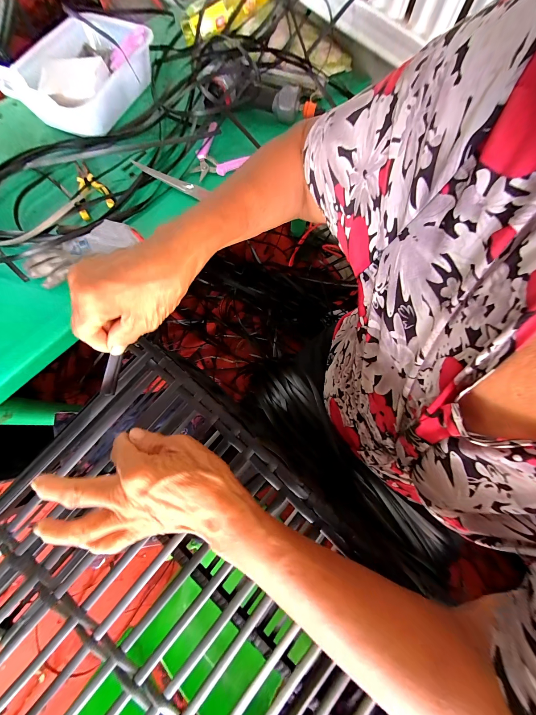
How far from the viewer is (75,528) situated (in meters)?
0.189

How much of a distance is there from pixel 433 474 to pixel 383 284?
0.182 metres

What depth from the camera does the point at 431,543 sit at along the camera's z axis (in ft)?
1.252

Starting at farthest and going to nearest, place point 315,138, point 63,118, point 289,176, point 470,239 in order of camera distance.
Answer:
point 63,118 → point 289,176 → point 315,138 → point 470,239

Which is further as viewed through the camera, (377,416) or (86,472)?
(377,416)

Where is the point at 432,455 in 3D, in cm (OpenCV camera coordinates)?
(14.9, 8.9, 22.5)

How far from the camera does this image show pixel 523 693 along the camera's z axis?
0.448ft

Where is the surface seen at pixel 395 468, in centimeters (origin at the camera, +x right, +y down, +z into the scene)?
(17.7, 15.4, 34.3)

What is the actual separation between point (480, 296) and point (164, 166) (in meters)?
0.591

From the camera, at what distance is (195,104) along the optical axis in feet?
1.650

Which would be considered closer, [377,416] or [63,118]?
[377,416]

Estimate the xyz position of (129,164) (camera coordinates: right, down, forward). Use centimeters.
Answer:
(-27.2, -38.0, 48.8)

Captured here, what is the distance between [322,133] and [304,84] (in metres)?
0.475

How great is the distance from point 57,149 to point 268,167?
537 millimetres

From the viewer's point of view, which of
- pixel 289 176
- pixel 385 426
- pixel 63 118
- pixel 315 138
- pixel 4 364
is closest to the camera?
pixel 315 138

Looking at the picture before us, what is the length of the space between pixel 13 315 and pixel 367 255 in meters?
0.552

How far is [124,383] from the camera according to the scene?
279 mm

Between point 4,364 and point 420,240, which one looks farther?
point 4,364

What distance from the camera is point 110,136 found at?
0.511 metres

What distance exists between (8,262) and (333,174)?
52.3 centimetres

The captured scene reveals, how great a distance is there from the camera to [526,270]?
0.140m

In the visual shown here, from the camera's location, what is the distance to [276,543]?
0.179 meters

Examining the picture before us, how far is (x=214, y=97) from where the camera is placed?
48.4 centimetres
